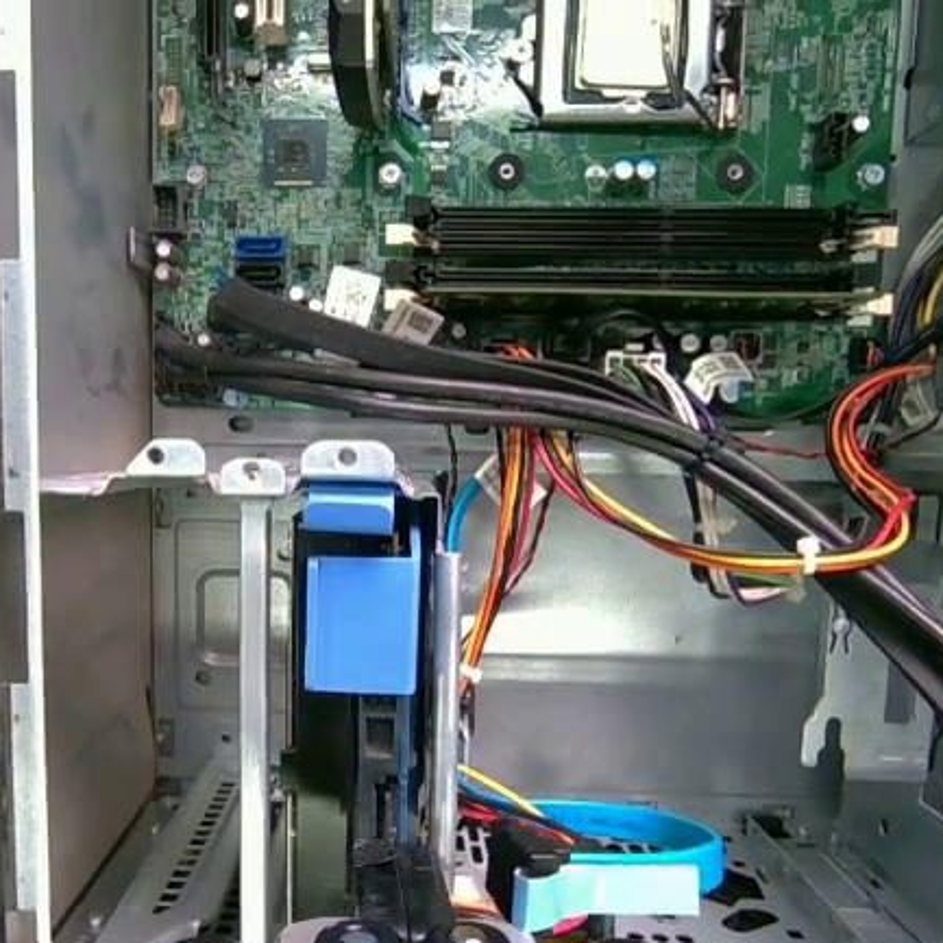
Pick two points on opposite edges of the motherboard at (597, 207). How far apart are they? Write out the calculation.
Real span ≈ 24.0 cm
Edge pixels: (157, 207), (887, 207)
Span in pixels = 887 - 157 = 730 px
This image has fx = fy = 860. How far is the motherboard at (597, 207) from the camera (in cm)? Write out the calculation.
Depth = focal length × real span / span in pixels = 860 × 24.0 / 730 = 28.3 cm
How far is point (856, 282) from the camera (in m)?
0.269
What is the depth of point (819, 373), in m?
0.288
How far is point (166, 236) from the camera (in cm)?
28.9
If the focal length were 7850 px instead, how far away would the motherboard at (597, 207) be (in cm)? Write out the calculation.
Depth = focal length × real span / span in pixels = 7850 × 24.0 / 730 = 258.1 cm
